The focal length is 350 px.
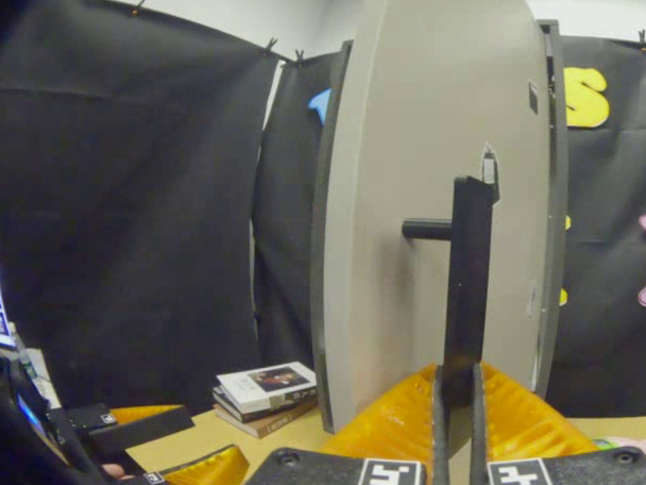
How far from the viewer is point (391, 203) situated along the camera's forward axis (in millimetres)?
137

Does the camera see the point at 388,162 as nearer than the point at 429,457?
No

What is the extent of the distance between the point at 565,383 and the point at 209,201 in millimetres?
1312

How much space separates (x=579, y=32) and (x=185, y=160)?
148.6 cm

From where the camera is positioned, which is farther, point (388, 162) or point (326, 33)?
point (326, 33)

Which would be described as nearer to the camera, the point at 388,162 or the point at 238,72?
the point at 388,162

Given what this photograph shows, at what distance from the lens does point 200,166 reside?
112.8 centimetres

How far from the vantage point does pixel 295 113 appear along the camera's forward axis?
123.4 cm

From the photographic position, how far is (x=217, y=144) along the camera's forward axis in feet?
3.788

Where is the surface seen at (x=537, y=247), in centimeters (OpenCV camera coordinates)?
(23.4, 0.7, 32.3)

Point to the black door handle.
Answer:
(468,280)

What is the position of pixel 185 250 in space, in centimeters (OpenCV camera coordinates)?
(-48.6, 3.2, 111.7)

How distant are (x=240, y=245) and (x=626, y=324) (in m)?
1.295

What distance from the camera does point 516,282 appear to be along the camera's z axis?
0.276 m

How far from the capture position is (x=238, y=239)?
1.261 meters

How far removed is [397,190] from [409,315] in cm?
6.2

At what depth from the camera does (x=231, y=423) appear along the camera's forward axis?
0.721 m

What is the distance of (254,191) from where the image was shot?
131.8 cm
